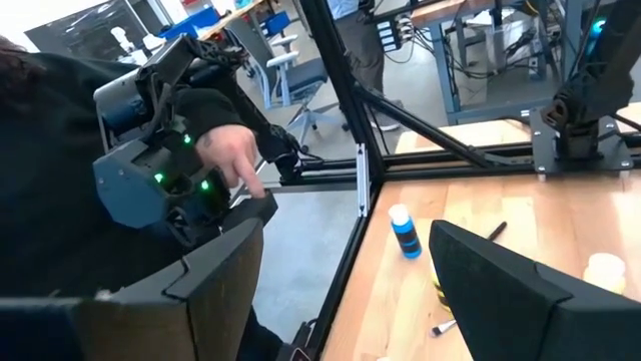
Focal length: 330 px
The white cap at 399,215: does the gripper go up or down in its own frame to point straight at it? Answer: Down
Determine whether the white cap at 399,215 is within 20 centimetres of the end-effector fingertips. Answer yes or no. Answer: No
